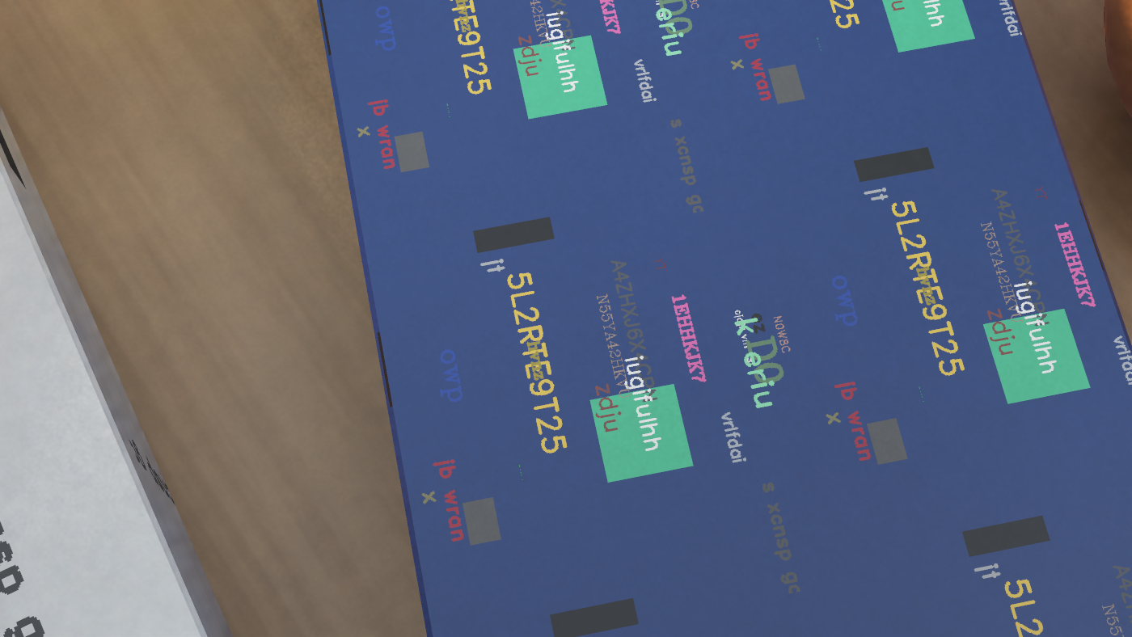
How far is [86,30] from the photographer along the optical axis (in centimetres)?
33.2

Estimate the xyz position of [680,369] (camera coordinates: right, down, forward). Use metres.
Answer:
(0.016, 0.007, 0.237)

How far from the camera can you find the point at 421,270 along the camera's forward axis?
0.243 m

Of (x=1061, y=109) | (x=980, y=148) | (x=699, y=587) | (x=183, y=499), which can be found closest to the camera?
(x=699, y=587)

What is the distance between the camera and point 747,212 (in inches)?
9.69

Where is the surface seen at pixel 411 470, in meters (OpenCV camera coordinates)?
(-0.021, 0.021, 0.232)

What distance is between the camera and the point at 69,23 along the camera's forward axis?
1.091ft

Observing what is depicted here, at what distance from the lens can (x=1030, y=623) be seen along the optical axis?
0.225m

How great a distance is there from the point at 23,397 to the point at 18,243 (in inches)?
1.04

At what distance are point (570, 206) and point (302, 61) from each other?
103 millimetres

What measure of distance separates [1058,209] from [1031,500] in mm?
44

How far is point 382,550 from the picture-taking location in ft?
0.967

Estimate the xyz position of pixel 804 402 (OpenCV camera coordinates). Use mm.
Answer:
(33, 12, 236)

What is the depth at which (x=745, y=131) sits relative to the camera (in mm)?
251

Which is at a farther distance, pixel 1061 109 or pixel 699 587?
pixel 1061 109

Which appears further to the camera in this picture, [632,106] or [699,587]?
[632,106]

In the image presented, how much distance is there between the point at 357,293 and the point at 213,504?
0.152 ft

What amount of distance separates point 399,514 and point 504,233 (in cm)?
7.3

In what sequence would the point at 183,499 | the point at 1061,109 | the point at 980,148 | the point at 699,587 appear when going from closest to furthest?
the point at 699,587 < the point at 980,148 < the point at 183,499 < the point at 1061,109

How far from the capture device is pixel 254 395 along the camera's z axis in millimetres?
305

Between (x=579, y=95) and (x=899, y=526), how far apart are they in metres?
0.079

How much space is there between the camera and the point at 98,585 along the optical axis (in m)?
0.254
